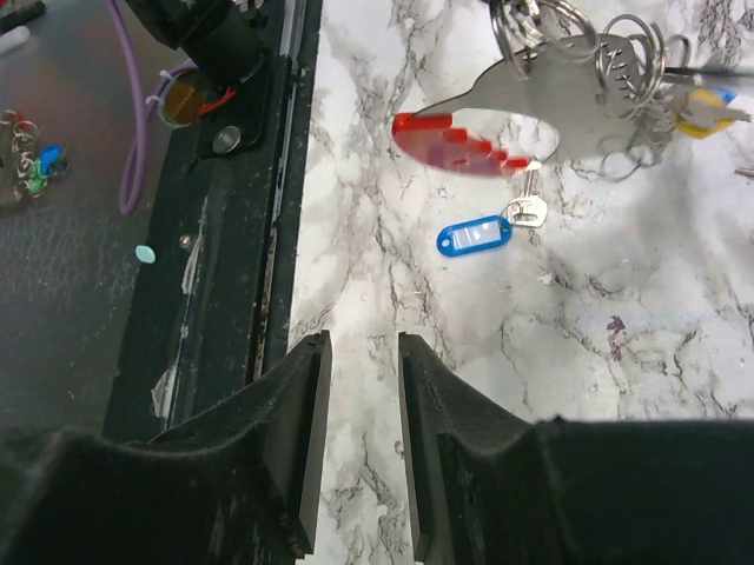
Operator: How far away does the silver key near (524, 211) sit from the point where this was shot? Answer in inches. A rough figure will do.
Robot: 12 in
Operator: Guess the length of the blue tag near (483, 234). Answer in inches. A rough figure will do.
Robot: 2 in
